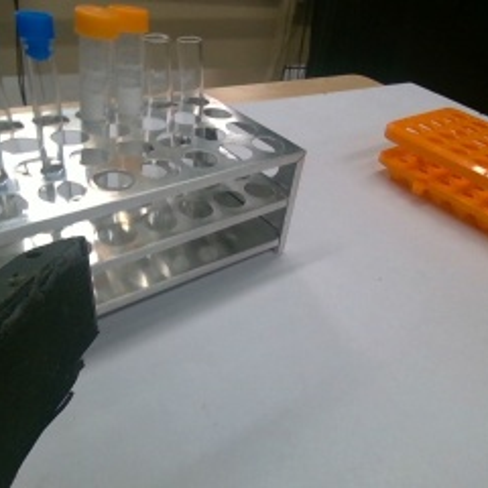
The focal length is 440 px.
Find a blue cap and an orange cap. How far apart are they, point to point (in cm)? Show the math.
Blue cap: pixel (35, 23), depth ≈ 20.5 cm
Orange cap: pixel (88, 29), depth ≈ 21.2 cm
Offset across the image ≈ 2.2 cm
Depth offset = 21.2 - 20.5 = 0.7 cm
Distance = sqrt(offset across the image^2 + depth offset^2) = sqrt(2.2^2 + 0.7^2) = 2.3 cm
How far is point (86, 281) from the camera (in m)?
0.084
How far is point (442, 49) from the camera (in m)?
1.305
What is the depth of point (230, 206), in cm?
24.7
